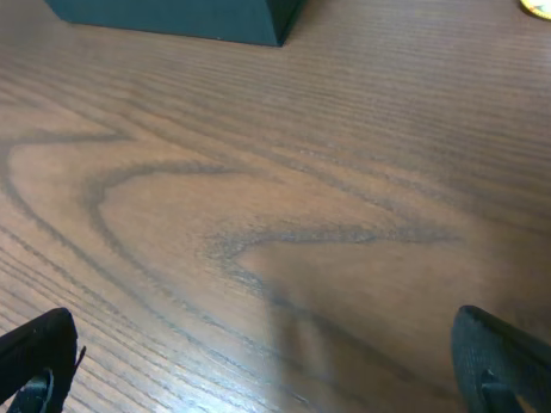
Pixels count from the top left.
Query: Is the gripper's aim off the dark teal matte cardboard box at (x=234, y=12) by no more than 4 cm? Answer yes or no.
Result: No.
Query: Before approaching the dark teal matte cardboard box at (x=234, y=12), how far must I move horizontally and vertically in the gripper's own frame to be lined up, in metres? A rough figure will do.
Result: Left by 0.02 m, then up by 0.08 m.
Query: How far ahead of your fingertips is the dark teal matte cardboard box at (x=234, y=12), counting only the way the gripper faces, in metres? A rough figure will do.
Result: 0.19 m.
